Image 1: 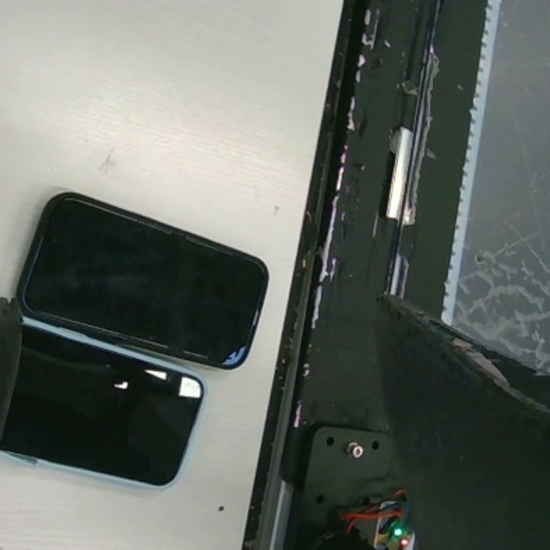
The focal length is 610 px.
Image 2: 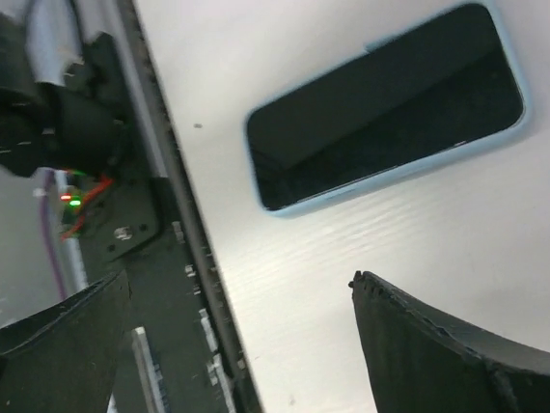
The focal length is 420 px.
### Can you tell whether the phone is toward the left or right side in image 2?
right

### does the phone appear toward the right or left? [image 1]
left

